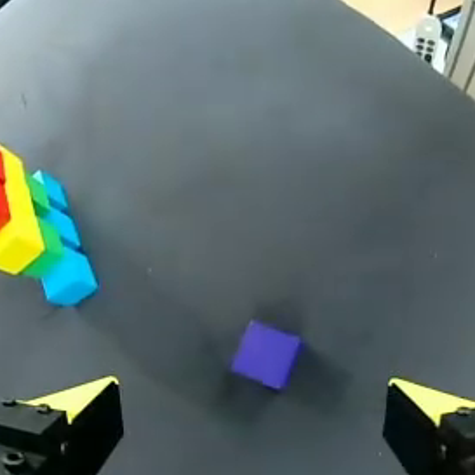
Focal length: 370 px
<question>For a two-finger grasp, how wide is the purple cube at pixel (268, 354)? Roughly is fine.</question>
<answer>Around 0.03 m across.</answer>
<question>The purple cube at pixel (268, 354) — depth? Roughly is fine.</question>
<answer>About 0.19 m.</answer>
